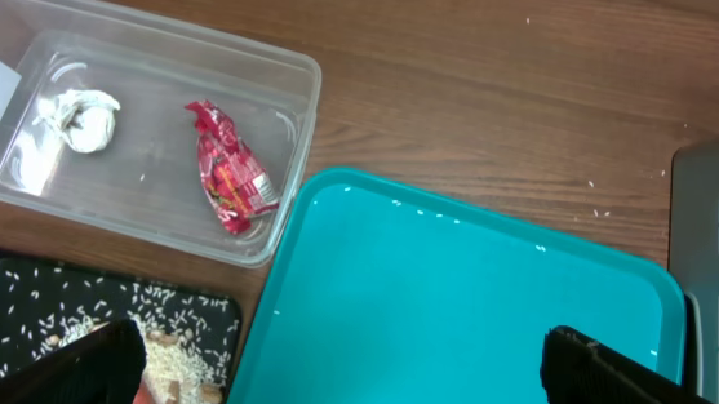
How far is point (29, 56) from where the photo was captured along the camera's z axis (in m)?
0.410

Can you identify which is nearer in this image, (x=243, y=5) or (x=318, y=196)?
(x=318, y=196)

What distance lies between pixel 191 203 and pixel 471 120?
31.8 centimetres

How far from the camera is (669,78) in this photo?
514 mm

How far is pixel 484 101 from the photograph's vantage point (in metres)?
0.484

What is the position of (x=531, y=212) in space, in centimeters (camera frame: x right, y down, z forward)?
(18.6, 1.1, 46.1)

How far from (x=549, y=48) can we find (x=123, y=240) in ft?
1.726

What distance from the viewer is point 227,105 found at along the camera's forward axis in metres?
0.450

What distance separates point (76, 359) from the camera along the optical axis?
0.235 ft

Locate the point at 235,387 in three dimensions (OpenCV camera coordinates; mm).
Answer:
(-115, 173, 387)

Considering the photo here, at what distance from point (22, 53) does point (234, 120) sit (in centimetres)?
21.7

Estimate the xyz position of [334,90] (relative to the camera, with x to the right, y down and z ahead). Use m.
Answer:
(-0.028, -0.125, 0.469)

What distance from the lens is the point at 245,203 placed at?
0.414m

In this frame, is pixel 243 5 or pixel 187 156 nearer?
pixel 187 156

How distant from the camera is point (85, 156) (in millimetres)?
419

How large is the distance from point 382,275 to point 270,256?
0.376 feet

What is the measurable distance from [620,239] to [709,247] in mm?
74

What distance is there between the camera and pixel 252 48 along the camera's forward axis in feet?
1.181

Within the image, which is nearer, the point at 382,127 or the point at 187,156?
the point at 187,156

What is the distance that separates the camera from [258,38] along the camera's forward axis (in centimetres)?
47.3

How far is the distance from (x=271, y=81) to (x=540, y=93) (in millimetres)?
309
